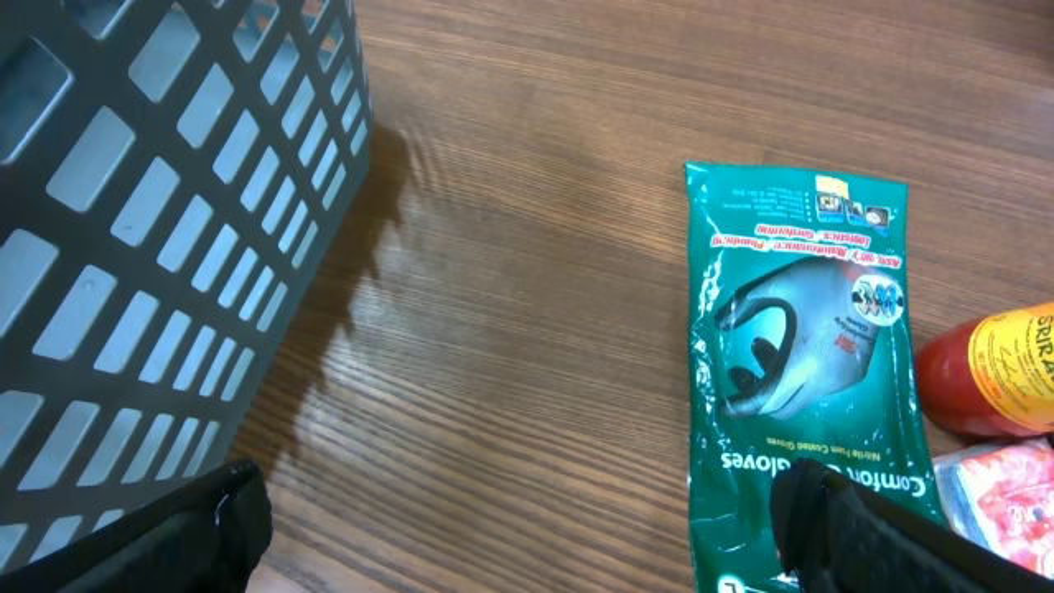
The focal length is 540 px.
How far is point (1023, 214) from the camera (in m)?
0.349
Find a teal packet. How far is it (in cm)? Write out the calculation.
Position in the image: (799, 331)
Endpoints: (693, 378), (913, 372)
Size in the image = sqrt((913 - 693)^2 + (378 - 372)^2) = 220 px
Actual size: about 12.4 cm
Depth = focal length * actual size / size in the image = 540 * 12.4 / 220 = 30.4 cm
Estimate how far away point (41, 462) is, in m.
0.155
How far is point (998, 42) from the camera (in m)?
0.397
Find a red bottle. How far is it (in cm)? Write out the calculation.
Position in the image: (985, 363)
Endpoints: (984, 318), (984, 435)
Size in the image = 435 - 318 = 117 px
Actual size: about 6.2 cm
Depth = focal length * actual size / size in the image = 540 * 6.2 / 117 = 28.6 cm
